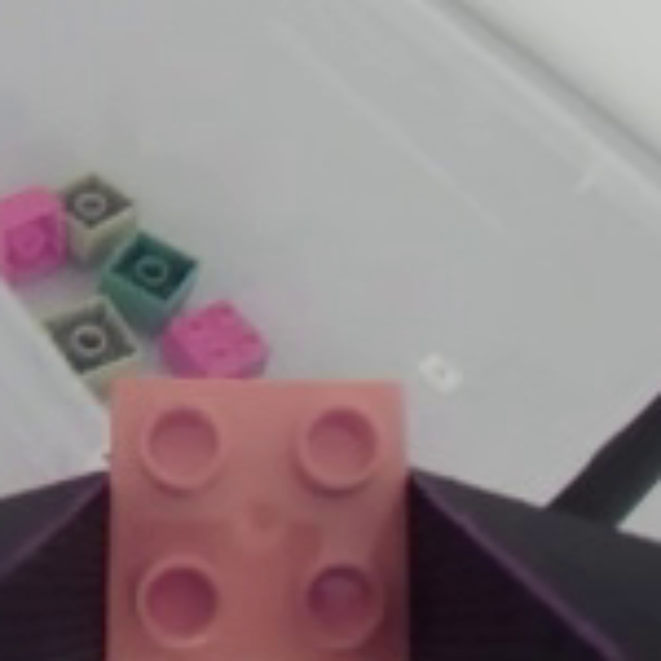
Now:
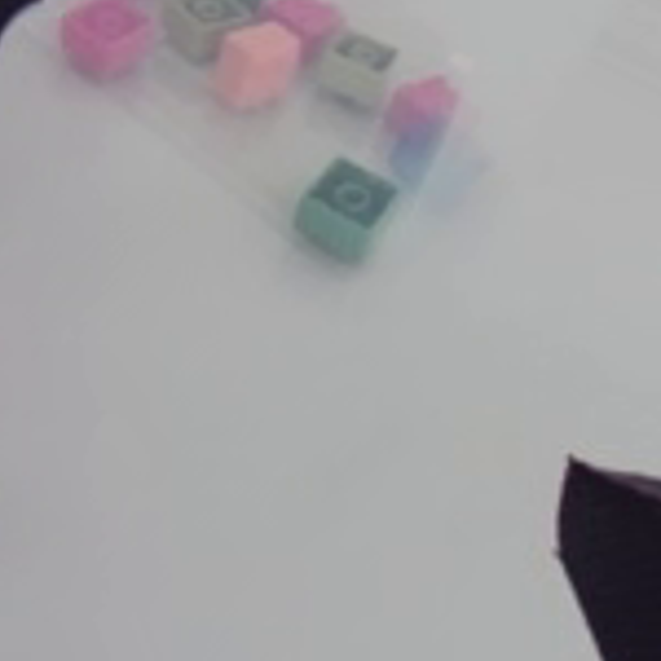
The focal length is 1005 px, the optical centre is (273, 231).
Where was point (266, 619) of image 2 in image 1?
out of view
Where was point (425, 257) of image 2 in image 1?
out of view
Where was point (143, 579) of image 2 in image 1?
out of view
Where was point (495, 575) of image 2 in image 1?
out of view
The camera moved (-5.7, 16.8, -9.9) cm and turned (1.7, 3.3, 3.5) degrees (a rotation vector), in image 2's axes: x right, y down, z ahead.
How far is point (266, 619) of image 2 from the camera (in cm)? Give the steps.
Match in image 1: out of view, so can't triangulate
Depth by eye ≈ 28.6 cm
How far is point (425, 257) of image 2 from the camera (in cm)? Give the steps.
Match in image 1: out of view, so can't triangulate
Depth by eye ≈ 42.1 cm
